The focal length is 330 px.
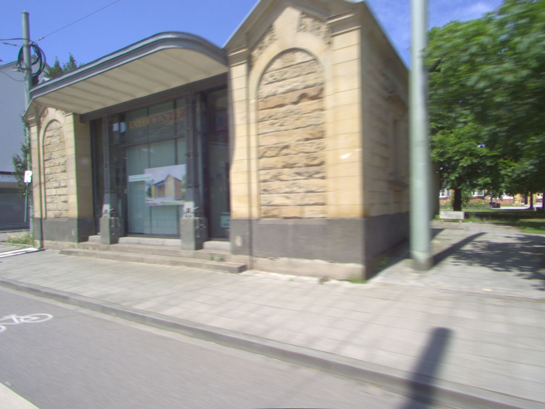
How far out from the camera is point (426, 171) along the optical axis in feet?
19.8

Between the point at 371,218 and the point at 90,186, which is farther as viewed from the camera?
the point at 90,186

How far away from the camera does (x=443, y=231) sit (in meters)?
10.9

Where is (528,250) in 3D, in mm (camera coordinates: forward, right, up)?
(7379, 5898, -1007)

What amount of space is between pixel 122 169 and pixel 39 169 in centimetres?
393

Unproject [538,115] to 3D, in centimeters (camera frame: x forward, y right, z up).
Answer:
(501, 414, 134)

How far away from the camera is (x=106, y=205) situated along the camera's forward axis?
32.8ft

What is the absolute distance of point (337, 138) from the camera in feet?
19.1

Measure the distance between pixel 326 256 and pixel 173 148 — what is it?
5502mm

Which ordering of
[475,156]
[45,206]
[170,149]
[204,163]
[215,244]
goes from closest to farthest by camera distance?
[215,244] → [204,163] → [170,149] → [45,206] → [475,156]

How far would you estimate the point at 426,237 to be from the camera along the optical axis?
19.8 feet

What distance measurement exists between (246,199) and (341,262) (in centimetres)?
238

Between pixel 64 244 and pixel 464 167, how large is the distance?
17.7 metres

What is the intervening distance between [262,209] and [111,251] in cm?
519

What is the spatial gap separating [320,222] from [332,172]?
0.90m

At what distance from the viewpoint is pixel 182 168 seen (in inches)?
350

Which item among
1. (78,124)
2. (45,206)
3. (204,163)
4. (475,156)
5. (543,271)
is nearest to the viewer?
(543,271)

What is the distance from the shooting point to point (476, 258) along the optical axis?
22.4 ft

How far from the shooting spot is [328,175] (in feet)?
19.6

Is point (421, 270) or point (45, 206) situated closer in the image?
point (421, 270)

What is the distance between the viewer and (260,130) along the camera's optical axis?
6805mm

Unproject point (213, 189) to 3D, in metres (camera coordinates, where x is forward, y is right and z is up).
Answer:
(9.19, -1.59, 0.39)

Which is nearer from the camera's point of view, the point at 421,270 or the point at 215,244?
the point at 421,270
